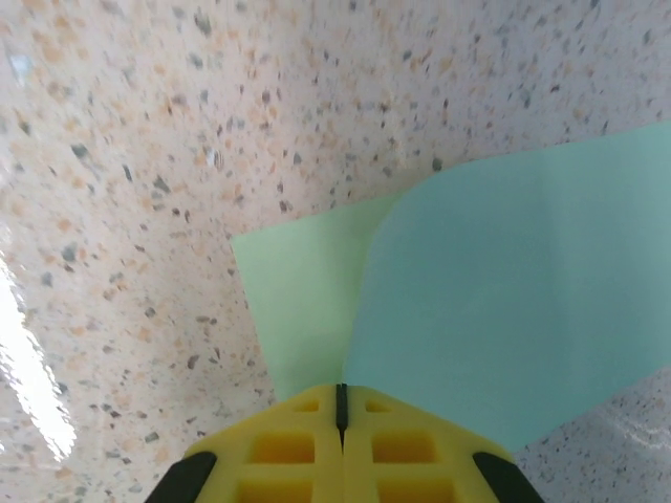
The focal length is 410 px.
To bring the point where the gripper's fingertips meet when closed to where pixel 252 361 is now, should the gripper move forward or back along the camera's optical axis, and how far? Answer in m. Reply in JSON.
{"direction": "forward", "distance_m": 0.019}

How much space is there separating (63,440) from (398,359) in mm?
92

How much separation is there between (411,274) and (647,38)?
4.52 inches

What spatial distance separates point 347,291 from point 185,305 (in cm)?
4.4

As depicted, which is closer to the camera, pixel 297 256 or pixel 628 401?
pixel 297 256

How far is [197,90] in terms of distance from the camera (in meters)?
0.095

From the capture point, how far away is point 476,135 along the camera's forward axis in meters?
0.122

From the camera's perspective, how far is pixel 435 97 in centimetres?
11.6

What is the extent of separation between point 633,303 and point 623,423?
0.055 m

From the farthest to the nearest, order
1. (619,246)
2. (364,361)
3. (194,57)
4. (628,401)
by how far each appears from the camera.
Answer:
(628,401) > (619,246) > (364,361) > (194,57)

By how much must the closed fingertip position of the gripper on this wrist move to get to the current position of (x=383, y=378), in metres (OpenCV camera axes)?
(0.013, 0.004, 0.034)

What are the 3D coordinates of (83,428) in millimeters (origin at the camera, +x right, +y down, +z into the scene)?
(-63, 43, 101)

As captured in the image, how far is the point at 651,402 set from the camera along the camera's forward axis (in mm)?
176

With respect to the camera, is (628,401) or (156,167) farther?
(628,401)

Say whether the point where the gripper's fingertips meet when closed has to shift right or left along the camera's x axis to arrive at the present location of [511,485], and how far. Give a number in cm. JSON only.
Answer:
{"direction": "right", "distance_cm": 2.2}

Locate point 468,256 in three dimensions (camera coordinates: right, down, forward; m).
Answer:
(0.041, 0.000, 0.129)

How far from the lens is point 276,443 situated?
7.0 cm

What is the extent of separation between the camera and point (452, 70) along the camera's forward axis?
0.116 metres

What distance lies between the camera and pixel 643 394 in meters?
0.173

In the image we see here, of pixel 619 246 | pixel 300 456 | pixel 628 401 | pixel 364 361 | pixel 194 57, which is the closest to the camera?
pixel 300 456

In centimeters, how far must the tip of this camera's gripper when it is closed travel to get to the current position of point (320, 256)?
4.0

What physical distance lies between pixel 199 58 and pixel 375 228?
0.202 ft

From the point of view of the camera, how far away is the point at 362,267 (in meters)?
0.118

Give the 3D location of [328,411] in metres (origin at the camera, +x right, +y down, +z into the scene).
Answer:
(-0.002, 0.029, 0.076)

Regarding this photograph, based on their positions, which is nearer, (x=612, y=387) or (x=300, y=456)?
(x=300, y=456)

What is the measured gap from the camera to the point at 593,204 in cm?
14.3
